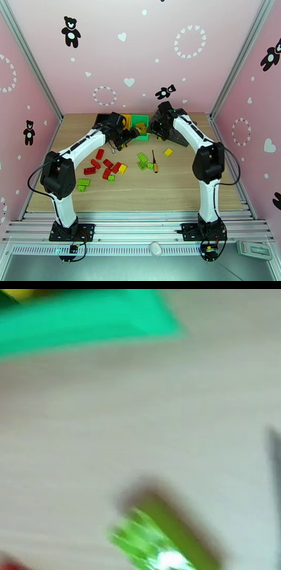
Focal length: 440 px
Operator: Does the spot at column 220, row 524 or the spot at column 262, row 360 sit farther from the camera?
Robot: The spot at column 220, row 524.
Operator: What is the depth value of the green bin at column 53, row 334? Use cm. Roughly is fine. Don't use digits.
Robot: Twenty centimetres.
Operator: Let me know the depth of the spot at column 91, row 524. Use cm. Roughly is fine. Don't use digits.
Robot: Twenty-seven centimetres.
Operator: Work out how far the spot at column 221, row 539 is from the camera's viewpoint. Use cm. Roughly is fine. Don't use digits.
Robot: Twenty-four centimetres.
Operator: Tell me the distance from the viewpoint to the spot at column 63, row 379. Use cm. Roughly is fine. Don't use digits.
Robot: Twenty-five centimetres.
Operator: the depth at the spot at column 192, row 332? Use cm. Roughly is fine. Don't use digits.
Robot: Twenty-one centimetres.
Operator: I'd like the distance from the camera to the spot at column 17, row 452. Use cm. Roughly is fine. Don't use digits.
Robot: Twenty-eight centimetres.
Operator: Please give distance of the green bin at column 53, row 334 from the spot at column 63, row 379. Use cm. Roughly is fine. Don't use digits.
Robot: Five centimetres.
